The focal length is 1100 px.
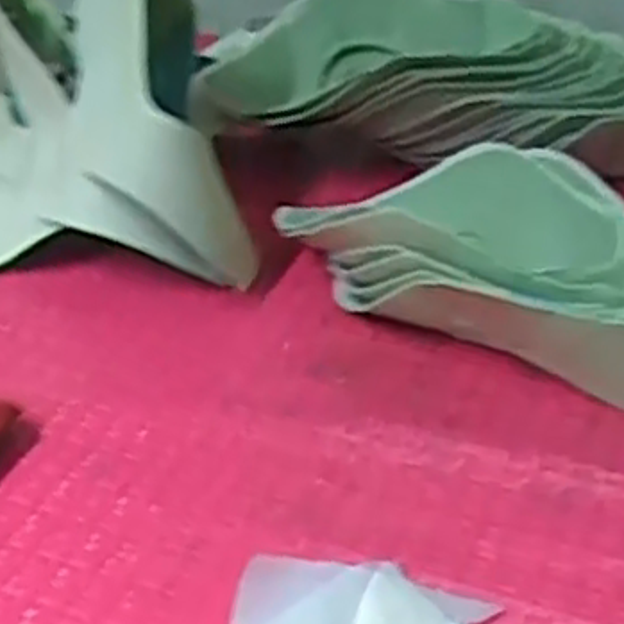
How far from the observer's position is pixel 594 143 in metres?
0.808

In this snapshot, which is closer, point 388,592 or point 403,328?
point 388,592

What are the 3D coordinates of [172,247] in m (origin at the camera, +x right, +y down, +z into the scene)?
(-0.086, -0.040, 0.680)

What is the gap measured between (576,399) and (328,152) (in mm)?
348

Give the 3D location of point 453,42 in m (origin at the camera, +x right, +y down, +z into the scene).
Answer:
(0.103, -0.198, 0.839)

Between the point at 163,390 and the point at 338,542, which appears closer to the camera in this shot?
the point at 338,542

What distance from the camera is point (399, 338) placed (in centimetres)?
65.5

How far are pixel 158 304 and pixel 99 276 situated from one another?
5.4 centimetres

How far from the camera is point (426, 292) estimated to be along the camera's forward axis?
60.0 cm

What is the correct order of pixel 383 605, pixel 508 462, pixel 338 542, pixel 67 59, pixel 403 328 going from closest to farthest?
1. pixel 383 605
2. pixel 338 542
3. pixel 508 462
4. pixel 403 328
5. pixel 67 59

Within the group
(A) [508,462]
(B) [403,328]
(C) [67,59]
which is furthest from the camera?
(C) [67,59]

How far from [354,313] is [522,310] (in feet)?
0.406

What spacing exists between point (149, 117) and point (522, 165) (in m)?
0.228

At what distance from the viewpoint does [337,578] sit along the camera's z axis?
0.471 metres

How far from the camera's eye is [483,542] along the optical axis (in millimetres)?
512

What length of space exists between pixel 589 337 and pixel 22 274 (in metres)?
0.367

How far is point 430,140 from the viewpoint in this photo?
832 mm

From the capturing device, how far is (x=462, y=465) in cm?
55.4

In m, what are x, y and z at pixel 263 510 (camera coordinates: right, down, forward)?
(-0.023, 0.095, 0.521)

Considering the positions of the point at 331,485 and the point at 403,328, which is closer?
the point at 331,485

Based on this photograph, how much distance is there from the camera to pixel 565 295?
0.579 m

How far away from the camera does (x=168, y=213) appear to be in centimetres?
66.0

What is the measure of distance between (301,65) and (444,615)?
564mm
